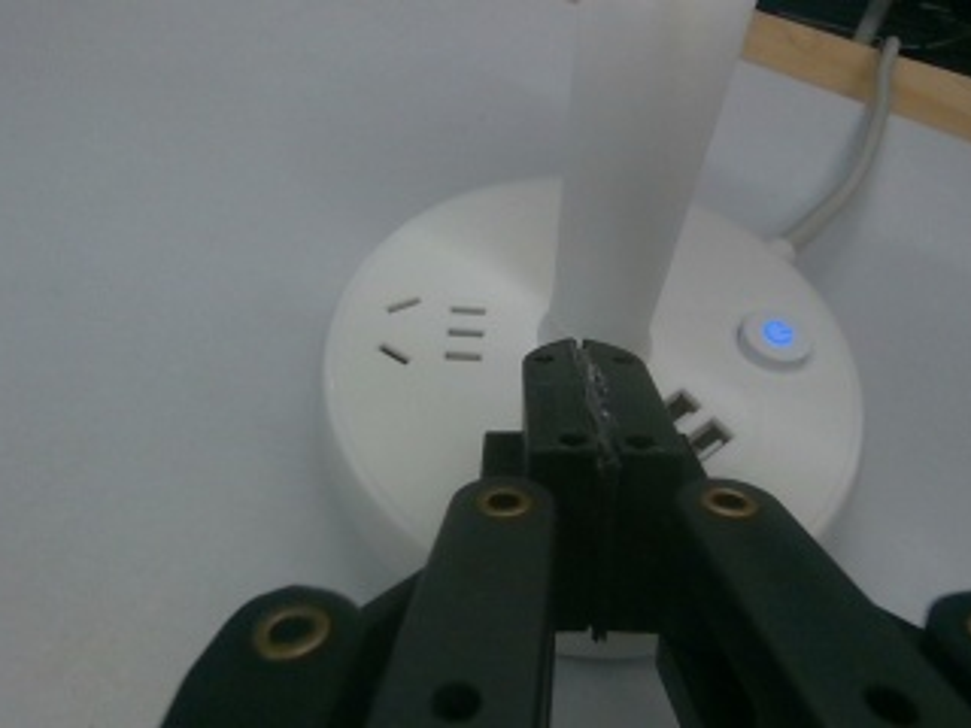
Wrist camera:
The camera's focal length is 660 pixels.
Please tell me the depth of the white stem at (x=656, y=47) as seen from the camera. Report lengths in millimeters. 83 millimeters
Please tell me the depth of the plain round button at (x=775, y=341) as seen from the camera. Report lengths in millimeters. 142 millimeters
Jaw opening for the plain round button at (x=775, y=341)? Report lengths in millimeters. 15 millimeters
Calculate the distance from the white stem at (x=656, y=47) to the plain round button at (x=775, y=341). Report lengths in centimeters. 7.9 centimeters
